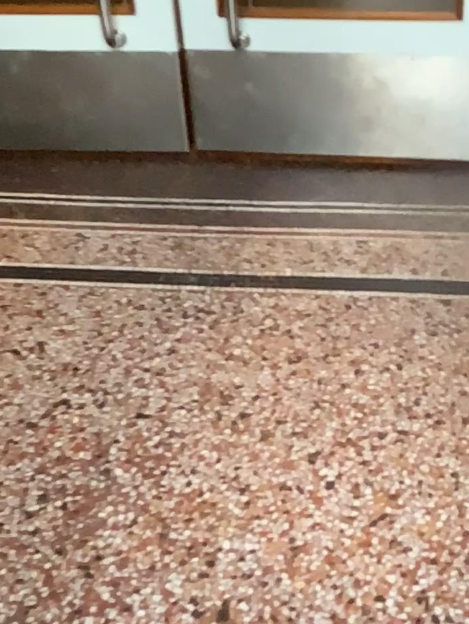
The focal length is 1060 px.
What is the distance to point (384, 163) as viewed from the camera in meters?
2.87

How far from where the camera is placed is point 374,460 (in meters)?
1.98

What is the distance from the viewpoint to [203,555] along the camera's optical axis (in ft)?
6.01

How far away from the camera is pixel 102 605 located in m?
1.77

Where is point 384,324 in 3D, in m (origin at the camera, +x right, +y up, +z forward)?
(0.33, -0.03, 2.31)

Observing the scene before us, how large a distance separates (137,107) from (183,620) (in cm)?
162

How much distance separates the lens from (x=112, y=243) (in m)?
2.65

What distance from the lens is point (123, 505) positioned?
1.94 metres

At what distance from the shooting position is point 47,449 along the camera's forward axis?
81.5 inches

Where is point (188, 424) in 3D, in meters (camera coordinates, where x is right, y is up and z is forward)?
(-0.09, -0.22, 2.10)

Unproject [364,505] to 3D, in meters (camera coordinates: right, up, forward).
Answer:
(0.23, -0.34, 1.89)

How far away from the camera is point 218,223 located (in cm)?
269

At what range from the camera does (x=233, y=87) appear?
287cm
